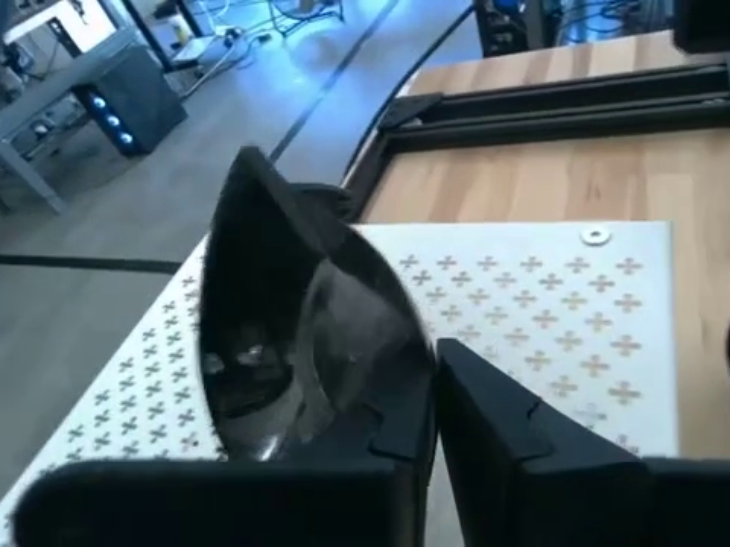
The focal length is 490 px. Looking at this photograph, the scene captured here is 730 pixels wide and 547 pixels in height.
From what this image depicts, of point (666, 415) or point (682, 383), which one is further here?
point (682, 383)

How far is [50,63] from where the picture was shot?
10.936 ft

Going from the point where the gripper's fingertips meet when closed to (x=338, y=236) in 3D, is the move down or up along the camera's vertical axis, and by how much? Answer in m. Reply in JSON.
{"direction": "up", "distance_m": 0.029}

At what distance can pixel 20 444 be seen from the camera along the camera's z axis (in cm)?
167.1

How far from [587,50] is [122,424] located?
572mm

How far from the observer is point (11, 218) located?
315.7cm

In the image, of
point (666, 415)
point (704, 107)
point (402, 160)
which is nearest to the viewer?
point (666, 415)

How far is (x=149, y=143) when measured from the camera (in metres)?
3.147

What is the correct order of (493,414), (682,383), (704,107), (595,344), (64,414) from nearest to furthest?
(493,414), (595,344), (682,383), (704,107), (64,414)

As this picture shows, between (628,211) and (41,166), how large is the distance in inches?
166.20

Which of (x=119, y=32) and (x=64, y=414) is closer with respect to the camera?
(x=64, y=414)

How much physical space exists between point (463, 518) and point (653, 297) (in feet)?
0.334

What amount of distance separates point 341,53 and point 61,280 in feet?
7.018

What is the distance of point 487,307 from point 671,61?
1.477 feet

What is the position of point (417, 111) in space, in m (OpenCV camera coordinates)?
(0.056, -0.172, 0.524)

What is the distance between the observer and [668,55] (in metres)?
0.474

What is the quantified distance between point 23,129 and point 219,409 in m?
3.608

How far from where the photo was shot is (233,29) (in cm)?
413.4

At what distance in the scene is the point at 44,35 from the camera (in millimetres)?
3300

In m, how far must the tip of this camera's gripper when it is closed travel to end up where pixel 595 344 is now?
0.063

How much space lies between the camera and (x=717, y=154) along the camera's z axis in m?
0.363

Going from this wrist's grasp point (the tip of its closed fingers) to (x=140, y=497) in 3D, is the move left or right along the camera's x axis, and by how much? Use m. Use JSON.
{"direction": "left", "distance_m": 0.032}

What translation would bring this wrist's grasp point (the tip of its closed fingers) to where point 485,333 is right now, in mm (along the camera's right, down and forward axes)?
(24, 0, 51)

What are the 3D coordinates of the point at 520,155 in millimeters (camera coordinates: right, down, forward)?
(144, -109, 448)

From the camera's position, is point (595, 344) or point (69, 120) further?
point (69, 120)

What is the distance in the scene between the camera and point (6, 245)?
287.7 centimetres

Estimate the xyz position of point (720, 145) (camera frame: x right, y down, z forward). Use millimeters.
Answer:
(278, -101, 370)
